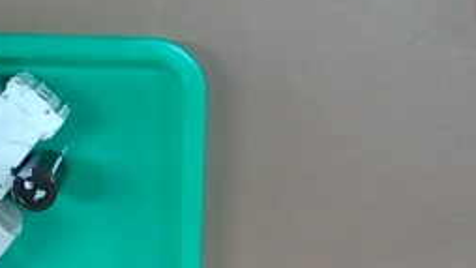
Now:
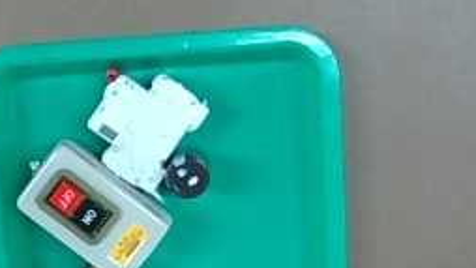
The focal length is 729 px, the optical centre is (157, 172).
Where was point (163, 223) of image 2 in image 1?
[9, 233]
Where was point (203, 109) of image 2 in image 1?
[58, 118]
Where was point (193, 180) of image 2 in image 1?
[40, 194]
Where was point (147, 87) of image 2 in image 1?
[0, 89]
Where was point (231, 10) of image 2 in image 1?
[102, 10]
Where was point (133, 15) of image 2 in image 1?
out of view
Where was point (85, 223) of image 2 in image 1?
out of view
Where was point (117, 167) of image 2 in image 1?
out of view
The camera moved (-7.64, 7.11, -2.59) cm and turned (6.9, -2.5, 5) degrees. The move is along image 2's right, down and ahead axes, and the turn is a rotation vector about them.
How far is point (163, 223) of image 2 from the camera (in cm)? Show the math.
Match in image 1: (9, 233)
Lens distortion: small
Corrected for the turn = (9, 233) rotated by (-6.9, 2.5, -5) degrees = (49, 333)
Shift in x = 49 - 163 = -114 px
Pixels from centre = 49 - 157 = -108 px
Depth = (focal length * move right - pixels from centre * move ahead) / shift = (729 * (-7.64) - (-108) * (-2.59)) / (-114) = (-5569.56 - 279.72) / (-114) = -5849.28 / (-114) = 51.3 cm
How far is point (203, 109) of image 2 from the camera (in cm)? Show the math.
Match in image 1: (58, 118)
Lens distortion: small
Corrected for the turn = (58, 118) rotated by (-6.9, 2.5, -5) degrees = (90, 213)
Shift in x = 90 - 203 = -113 px
Pixels from centre = 90 - 157 = -67 px
Depth = (focal length * move right - pixels from centre * move ahead) / shift = (729 * (-7.64) - (-67) * (-2.59)) / (-113) = (-5569.56 - 173.53) / (-113) = -5743.09 / (-113) = 50.8 cm
